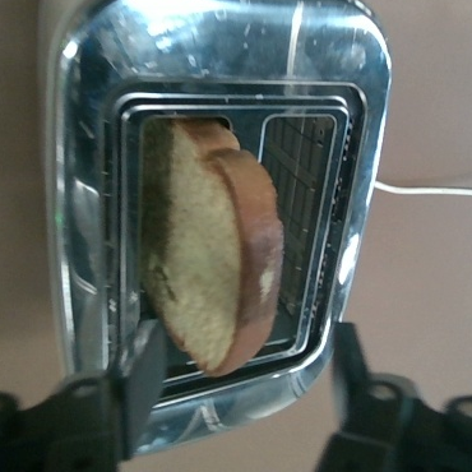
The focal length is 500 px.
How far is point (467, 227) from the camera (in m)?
0.61
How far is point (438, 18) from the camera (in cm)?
46.3
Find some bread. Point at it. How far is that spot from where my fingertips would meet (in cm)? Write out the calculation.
Where the fingertips would meet: pixel (251, 347), depth ≈ 16.4 cm
Bread: pixel (211, 223), depth ≈ 19.0 cm
Ahead = object depth - fingertip depth = 19.0 - 16.4 = 2.6 cm
Right of the fingertips ≈ -1.7 cm
Down from the fingertips ≈ -3.8 cm
Total distance = √(ahead² + right² + down²) = √(2.6² + (-1.7)² + (-3.8)²) = 4.9 cm
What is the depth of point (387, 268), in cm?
57.2
